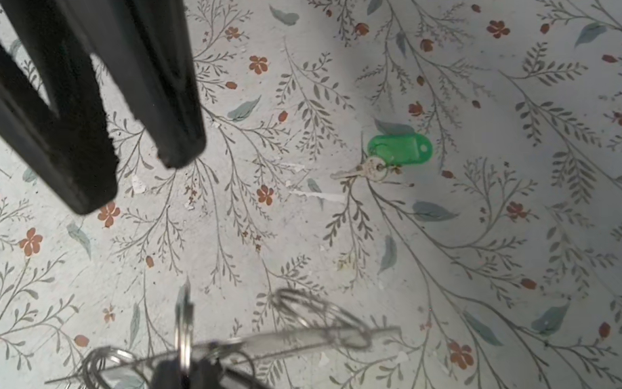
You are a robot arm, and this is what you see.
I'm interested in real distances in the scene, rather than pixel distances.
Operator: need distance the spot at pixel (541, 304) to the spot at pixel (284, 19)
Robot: about 27.2 cm
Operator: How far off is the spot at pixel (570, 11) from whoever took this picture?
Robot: about 43.7 cm
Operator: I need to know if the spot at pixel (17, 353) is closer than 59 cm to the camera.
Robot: yes
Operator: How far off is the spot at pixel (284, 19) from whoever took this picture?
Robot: about 39.3 cm
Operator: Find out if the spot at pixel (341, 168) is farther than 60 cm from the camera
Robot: no
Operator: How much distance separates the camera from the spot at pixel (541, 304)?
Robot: about 38.2 cm
